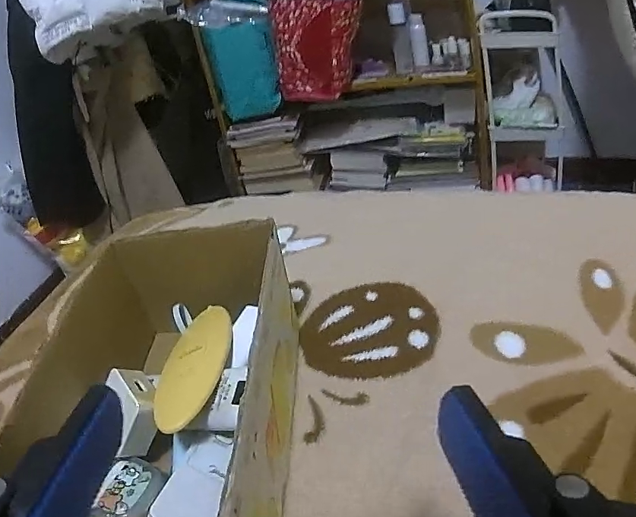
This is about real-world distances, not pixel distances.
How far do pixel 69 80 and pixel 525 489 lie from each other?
1.237m

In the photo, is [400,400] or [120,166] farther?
[120,166]

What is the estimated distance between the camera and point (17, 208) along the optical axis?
3.519 feet

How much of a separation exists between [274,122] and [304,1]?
33.7cm

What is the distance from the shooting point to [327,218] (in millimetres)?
568

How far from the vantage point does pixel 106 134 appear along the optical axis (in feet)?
3.691

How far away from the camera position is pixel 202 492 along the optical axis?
0.802 ft

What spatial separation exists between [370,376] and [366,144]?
95.4 centimetres

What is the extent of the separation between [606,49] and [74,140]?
1.529 m

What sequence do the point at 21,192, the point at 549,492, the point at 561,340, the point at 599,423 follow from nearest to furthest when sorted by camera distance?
the point at 549,492 → the point at 599,423 → the point at 561,340 → the point at 21,192

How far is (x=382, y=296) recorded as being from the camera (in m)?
0.424

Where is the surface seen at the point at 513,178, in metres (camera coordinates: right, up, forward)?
(0.545, 0.222, 1.214)

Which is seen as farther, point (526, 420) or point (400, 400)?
point (400, 400)

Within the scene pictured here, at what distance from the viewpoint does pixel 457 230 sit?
0.498m

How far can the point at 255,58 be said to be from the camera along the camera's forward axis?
105.7 centimetres

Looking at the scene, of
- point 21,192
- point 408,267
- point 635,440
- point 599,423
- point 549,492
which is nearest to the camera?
point 549,492

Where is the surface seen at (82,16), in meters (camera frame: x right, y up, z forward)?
(-0.460, 0.488, 0.760)

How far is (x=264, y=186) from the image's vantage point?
129.7 centimetres

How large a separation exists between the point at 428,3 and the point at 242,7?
52.5 centimetres

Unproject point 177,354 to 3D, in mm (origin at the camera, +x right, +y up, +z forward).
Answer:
(-101, -70, 325)

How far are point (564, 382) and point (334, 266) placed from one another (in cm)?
25.1

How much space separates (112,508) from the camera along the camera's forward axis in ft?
0.815

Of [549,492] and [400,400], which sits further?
[400,400]
